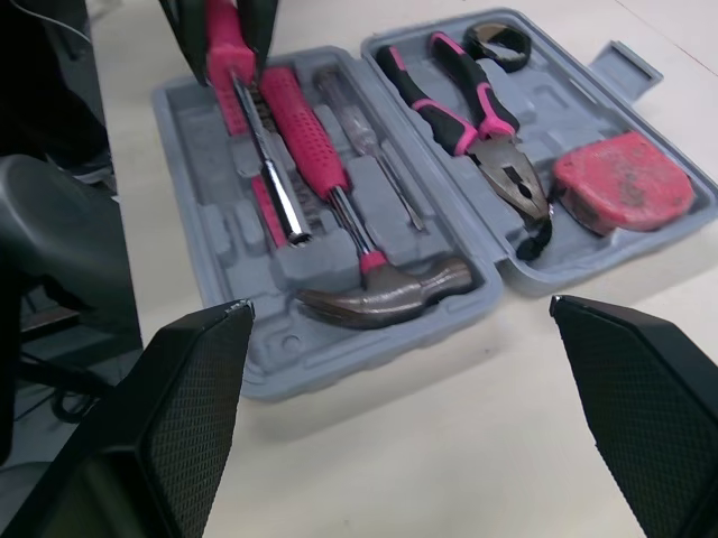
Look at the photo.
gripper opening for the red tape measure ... 60 millimeters.
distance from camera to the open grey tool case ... 172 millimeters.
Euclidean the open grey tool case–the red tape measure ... 168 millimeters.
